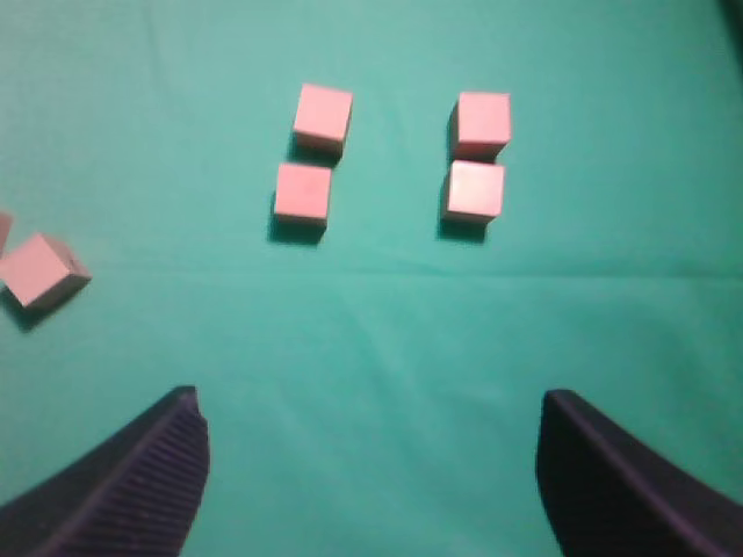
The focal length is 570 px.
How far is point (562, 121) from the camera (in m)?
0.38
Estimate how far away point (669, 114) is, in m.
0.38
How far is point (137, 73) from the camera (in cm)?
37.0
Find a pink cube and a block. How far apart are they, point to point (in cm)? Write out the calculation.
Pink cube: pixel (323, 113), depth ≈ 34.0 cm
Block: pixel (481, 124), depth ≈ 34.5 cm
Difference in the image plane ≈ 9.5 cm
Depth difference = 34.5 − 34.0 = 0.5 cm
Total distance = √(difference in the image plane² + depth difference²) = √(9.5² + 0.5²) = 9.5 cm
